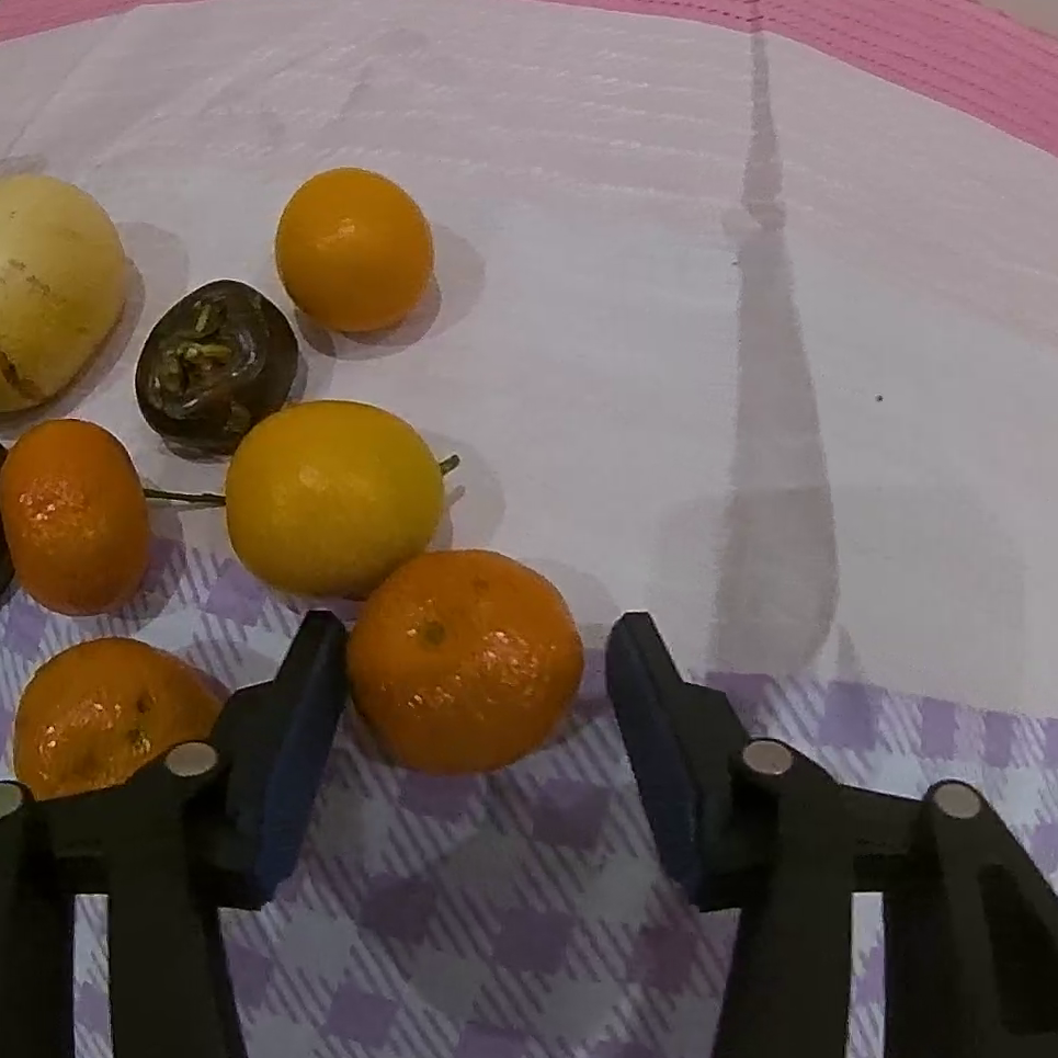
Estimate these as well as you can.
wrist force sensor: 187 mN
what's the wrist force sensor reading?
The wrist force sensor reads 187 mN.
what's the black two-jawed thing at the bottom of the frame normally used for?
gripping and picking up objects
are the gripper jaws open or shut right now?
The jaws are open, one on either side of an orange fruit.
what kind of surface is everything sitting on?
It's a pale cloth with a purple and white checked area and a pink edge.
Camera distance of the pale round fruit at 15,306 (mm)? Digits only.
128
